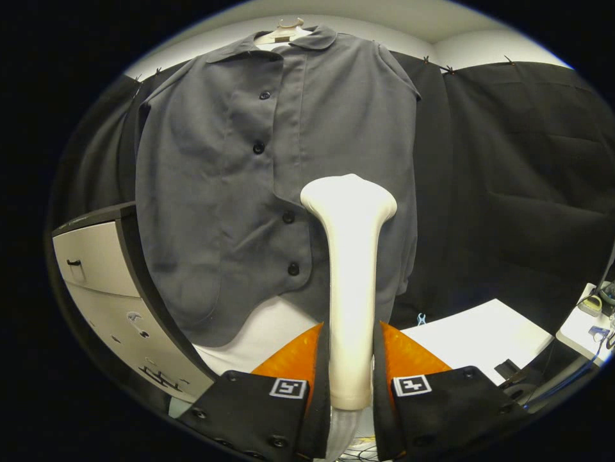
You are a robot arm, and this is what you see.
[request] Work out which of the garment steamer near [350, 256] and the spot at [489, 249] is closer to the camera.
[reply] the garment steamer near [350, 256]
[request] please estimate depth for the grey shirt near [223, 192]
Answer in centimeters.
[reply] approx. 25.2 centimeters
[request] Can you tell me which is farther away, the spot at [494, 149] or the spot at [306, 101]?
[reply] the spot at [494, 149]
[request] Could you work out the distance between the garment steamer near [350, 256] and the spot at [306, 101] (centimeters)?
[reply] approx. 25.3 centimeters
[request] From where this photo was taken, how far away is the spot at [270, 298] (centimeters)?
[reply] approx. 27.0 centimeters
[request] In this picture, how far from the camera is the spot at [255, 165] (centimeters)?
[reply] approx. 24.8 centimeters
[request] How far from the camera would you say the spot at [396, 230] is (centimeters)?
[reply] approx. 25.9 centimeters
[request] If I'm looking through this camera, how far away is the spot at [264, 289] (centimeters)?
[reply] approx. 26.3 centimeters
